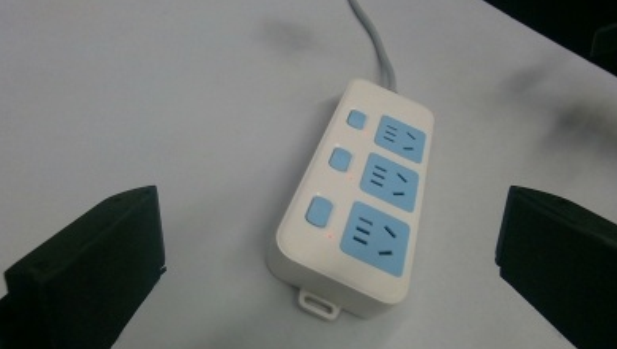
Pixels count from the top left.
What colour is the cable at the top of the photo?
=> Grey.
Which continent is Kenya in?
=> Kenya is in Africa.
How far does the power strip seen at 359,202 lie from the point of view of this shot? In mm, please. A rough figure will do.
=> 192
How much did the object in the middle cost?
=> The photo doesn't show what it cost, so I can't tell.
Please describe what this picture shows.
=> A white power strip with three blue socket panels and three blue switches lies on a pale surface, with dark gripper fingers at the left and right edges.
